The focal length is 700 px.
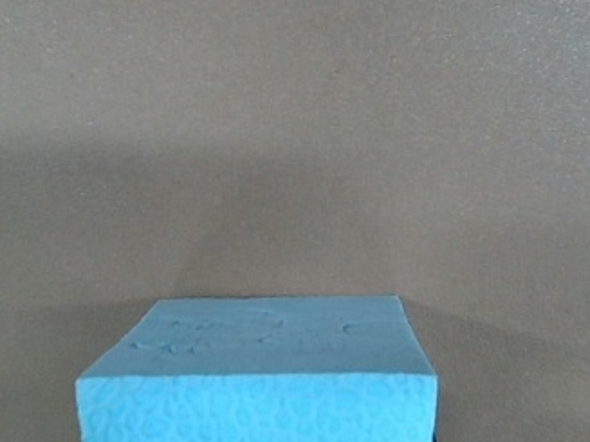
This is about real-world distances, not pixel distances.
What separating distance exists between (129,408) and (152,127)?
77mm

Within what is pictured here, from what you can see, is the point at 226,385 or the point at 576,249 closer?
the point at 226,385

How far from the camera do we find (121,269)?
0.586 feet

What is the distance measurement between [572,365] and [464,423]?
0.031 meters

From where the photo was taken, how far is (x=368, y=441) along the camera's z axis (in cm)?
11.7

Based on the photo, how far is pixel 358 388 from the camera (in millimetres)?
116

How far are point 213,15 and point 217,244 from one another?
0.056 m

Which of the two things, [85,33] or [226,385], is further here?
[85,33]

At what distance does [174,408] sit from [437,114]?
0.303 feet

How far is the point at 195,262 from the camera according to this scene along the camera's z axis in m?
0.177

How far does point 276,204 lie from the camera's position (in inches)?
6.81

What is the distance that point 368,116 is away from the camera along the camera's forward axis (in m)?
0.168

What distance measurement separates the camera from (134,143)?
0.570 ft

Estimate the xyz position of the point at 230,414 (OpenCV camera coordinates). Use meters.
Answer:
(-0.011, 0.032, 0.118)

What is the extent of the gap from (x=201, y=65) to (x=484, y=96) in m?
0.069

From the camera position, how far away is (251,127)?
0.171 metres

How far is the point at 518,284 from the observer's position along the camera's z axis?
0.564 ft

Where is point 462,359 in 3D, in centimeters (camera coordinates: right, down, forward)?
(4.2, 3.5, 17.6)

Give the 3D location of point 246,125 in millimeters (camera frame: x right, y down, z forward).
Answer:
(-12, -24, 171)

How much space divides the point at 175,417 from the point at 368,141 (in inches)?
3.21

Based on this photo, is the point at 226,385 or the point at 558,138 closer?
the point at 226,385
